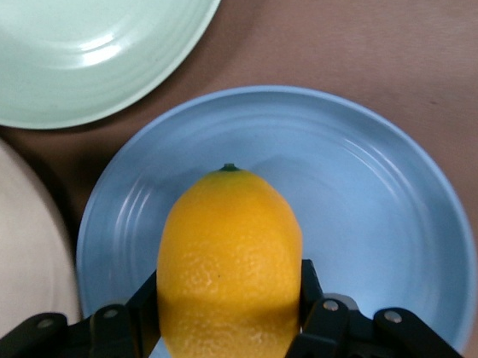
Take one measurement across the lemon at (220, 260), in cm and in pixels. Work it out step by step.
Real size ≈ 5.3 cm
Endpoints: (158, 260), (300, 260)
Apparent size = 300 − 158 = 142 px
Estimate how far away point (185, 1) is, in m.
0.153
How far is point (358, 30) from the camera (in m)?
0.165
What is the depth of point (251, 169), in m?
0.171
